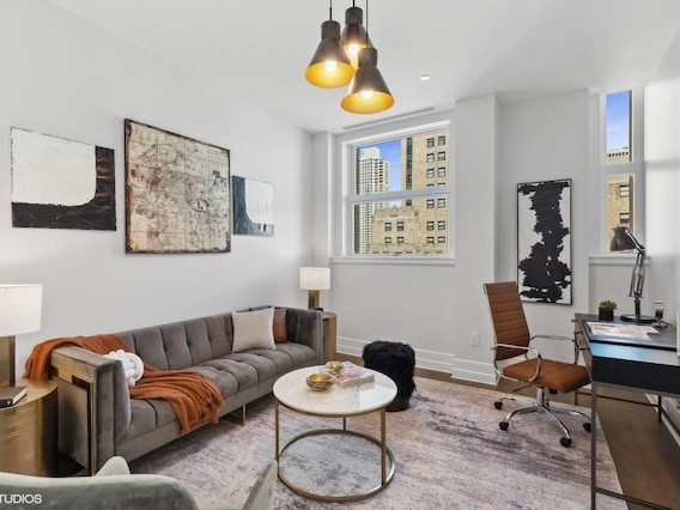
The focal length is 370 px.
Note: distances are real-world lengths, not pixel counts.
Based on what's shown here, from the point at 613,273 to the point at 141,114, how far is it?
4.43 meters

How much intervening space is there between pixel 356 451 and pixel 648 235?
10.9 ft

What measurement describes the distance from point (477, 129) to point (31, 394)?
13.5ft

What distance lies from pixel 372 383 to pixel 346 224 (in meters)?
2.89

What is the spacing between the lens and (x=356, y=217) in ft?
16.3

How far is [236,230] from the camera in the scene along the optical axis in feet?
12.1

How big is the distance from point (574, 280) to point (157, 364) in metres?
3.80

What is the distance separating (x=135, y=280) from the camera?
109 inches

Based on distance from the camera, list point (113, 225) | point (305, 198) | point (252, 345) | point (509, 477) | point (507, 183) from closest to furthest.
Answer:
point (509, 477), point (113, 225), point (252, 345), point (507, 183), point (305, 198)

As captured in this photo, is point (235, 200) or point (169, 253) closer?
point (169, 253)

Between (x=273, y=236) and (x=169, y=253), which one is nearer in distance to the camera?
(x=169, y=253)

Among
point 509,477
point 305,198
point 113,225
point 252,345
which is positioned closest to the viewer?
point 509,477

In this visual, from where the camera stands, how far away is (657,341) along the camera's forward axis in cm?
214

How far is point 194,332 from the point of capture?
9.96 feet

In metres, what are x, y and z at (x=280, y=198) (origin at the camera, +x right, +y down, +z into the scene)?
(-0.71, -0.68, 4.35)

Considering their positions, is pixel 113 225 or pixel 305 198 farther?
pixel 305 198

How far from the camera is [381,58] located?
3014mm

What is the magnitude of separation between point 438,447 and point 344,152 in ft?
12.0

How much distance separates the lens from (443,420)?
2867mm

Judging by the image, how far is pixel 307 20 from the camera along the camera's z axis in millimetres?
2496

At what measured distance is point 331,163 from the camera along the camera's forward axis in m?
4.87

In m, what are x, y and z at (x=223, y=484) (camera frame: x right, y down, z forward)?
(-0.65, 1.28, 2.03)

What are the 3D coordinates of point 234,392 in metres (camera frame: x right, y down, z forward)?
(-0.76, 0.98, 2.60)
